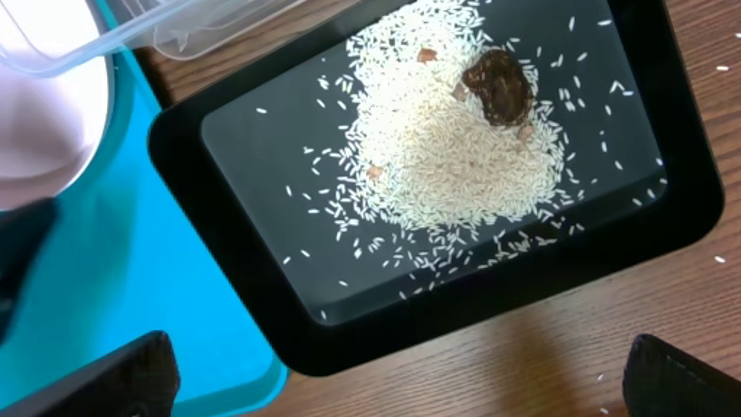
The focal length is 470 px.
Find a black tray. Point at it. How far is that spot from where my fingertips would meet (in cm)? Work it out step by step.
Where the fingertips would meet: pixel (397, 358), depth ≈ 9.5 cm
Black tray: pixel (230, 158), depth ≈ 29.6 cm
Forward = object depth − fingertip depth = 29.6 − 9.5 = 20.1 cm
Right of the fingertips ≈ -10.6 cm
Down from the fingertips ≈ -5.2 cm
Total distance = √(forward² + right² + down²) = √(20.1² + (-10.6)² + (-5.2)²) = 23.3 cm
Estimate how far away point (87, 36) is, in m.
0.267
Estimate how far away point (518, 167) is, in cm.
27.8
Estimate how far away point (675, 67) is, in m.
0.230
